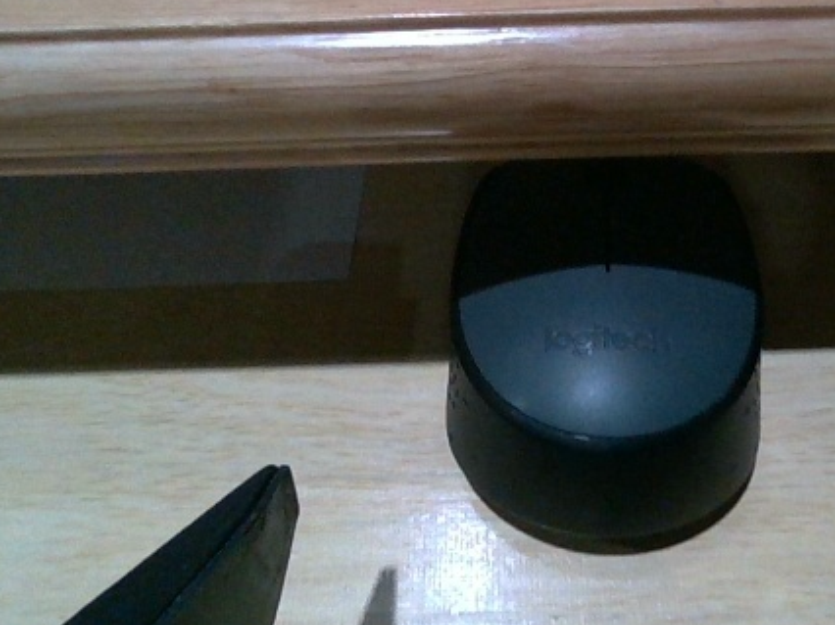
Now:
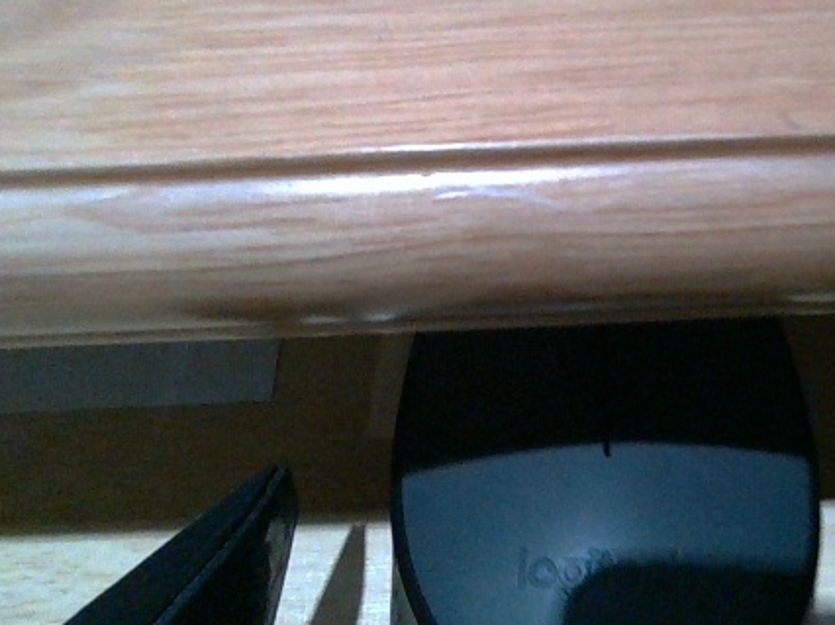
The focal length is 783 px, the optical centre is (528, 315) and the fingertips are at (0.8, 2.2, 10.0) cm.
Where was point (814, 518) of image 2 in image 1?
[758, 323]
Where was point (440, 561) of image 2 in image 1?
[488, 341]
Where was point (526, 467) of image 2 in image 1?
[550, 281]
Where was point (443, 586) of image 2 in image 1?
[491, 356]
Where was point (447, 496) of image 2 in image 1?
[493, 302]
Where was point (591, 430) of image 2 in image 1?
[597, 256]
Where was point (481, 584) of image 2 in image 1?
[517, 349]
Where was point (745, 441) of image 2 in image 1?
[709, 271]
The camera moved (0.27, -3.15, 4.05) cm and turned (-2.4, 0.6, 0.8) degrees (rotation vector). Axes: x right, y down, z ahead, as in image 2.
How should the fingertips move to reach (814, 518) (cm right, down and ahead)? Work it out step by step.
In image 1: (758, 323)
Lens distortion: small
With the camera's turn undone = (758, 323) rotated by (2.4, -0.6, -0.8) degrees = (749, 287)
Parallax in y = 287 - 518 = -231 px
Pixels from centre = 287 - 315 = -28 px
Depth = (focal length × move down - pixels from centre × move ahead) / parallax = (783 × (-3.15) - (-28) × 4.05) / (-231) = (-2466.45 - (-113.4)) / (-231) = -2353.05 / (-231) = 10.2 cm
Right of the camera = (x - centre x) × depth / focal length = (814 - 528) × 10.2 / 783 = 3.7 cm
Down from the camera = (y - centre y) × depth / focal length = (518 - 315) × 10.2 / 783 = 2.6 cm
From the fingertips = (right, down, depth) - fingertips = (3.7, 2.6, 10.2) - (0.8, 2.2, 10.0) = (2.9, 0.4, 0.2) cm
Between the fingers? maybe
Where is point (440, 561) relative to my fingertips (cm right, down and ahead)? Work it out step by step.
In image 1: (488, 341)
Lens distortion: small
With the camera's turn undone = (488, 341) rotated by (2.4, -0.6, -0.8) degrees = (480, 309)
Parallax in y = 309 - 561 = -252 px
Pixels from centre = 309 - 315 = -6 px
Depth = (focal length × move down - pixels from centre × move ahead) / parallax = (783 × (-3.15) - (-6) × 4.05) / (-252) = (-2466.45 - (-24.3)) / (-252) = -2442.15 / (-252) = 9.7 cm
Right of the camera = (x - centre x) × depth / focal length = (440 - 528) × 9.7 / 783 = -1.1 cm
Down from the camera = (y - centre y) × depth / focal length = (561 - 315) × 9.7 / 783 = 3.0 cm
From the fingertips = (right, down, depth) - fingertips = (-1.1, 3.0, 9.7) - (0.8, 2.2, 10.0) = (-1.9, 0.8, -0.3) cm
Between the fingers? yes
